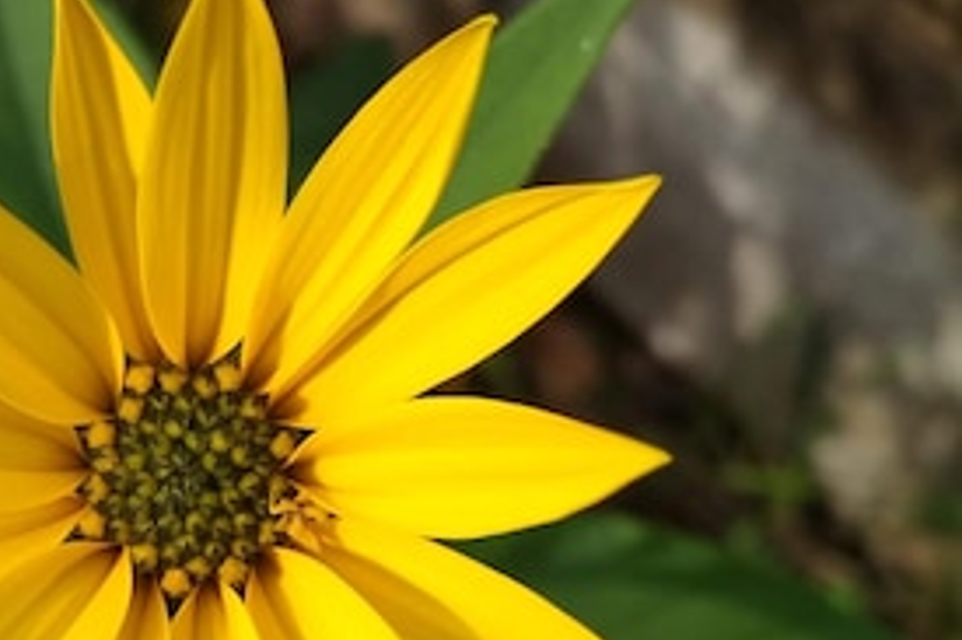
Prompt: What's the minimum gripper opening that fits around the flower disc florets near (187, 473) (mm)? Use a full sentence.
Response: The real width of the flower disc florets near (187, 473) is roughly 17 millimeters.

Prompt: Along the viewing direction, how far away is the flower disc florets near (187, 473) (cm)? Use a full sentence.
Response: The flower disc florets near (187, 473) sits 24.3 centimeters from the camera.

